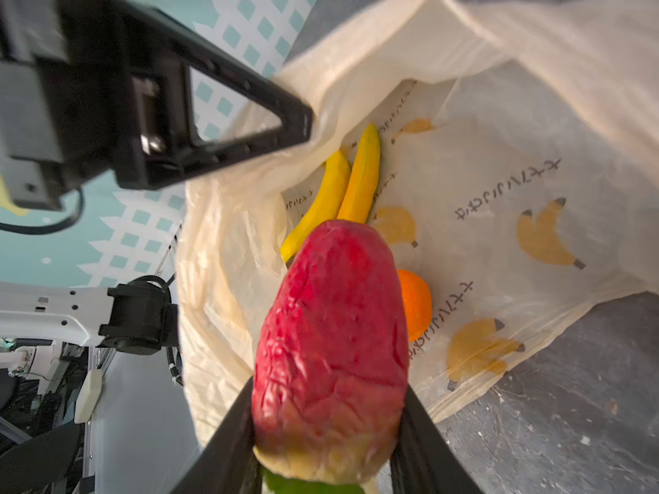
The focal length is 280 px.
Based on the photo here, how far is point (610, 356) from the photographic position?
17.3 cm

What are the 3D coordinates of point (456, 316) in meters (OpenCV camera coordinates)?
(0.106, 0.053, 0.232)

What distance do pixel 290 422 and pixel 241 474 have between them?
1.4 centimetres

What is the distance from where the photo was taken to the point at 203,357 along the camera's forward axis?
0.159 m

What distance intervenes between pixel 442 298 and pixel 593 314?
95 mm

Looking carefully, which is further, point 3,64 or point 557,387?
point 557,387

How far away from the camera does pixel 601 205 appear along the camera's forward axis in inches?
7.56

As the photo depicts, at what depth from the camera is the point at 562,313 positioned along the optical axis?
0.630ft

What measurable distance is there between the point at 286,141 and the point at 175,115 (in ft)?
0.163

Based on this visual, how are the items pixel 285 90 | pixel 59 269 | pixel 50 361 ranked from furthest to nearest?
1. pixel 50 361
2. pixel 59 269
3. pixel 285 90

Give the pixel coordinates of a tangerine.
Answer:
(416, 304)

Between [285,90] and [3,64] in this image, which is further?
[285,90]

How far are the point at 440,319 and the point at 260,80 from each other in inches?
8.41

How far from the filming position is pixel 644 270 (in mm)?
173

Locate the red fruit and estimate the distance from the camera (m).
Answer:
[330,308], 0.077 m

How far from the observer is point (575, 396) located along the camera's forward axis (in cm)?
17.9

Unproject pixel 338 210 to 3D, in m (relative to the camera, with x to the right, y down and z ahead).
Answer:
(0.010, -0.040, 0.315)

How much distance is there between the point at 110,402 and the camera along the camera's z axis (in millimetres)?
675

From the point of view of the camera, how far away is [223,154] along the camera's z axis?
0.132 metres
